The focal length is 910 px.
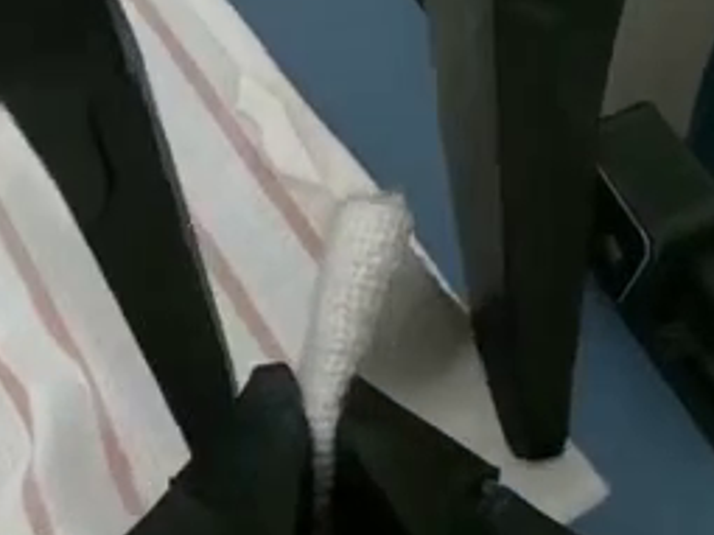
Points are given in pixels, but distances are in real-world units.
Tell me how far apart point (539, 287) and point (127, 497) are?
21.2cm

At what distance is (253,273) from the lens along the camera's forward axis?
33.3 cm

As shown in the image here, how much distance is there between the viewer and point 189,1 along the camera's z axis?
39.0cm

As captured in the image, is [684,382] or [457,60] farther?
[684,382]

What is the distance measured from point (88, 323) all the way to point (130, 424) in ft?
0.144

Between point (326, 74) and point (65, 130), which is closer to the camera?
point (65, 130)

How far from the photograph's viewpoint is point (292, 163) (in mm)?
352

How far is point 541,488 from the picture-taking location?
28.6cm

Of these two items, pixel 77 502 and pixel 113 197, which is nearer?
pixel 113 197

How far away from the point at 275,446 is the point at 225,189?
276mm

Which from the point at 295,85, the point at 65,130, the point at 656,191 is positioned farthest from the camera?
the point at 295,85

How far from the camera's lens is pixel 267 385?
99mm

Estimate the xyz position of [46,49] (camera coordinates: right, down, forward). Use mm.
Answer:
(-38, -27, 107)

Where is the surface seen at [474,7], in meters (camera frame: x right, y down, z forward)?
(0.014, -0.032, 0.116)

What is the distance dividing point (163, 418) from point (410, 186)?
12.4cm

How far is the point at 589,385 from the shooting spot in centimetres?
30.5

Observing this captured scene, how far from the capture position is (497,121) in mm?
114

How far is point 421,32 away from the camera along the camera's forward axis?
1.229 ft

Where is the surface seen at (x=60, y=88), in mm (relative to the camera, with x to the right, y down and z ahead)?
(-37, -22, 109)

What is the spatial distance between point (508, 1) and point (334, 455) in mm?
58

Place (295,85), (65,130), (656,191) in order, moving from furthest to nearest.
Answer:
1. (295,85)
2. (656,191)
3. (65,130)

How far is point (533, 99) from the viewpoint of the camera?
4.51 inches

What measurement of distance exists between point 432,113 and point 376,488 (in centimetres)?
29.2
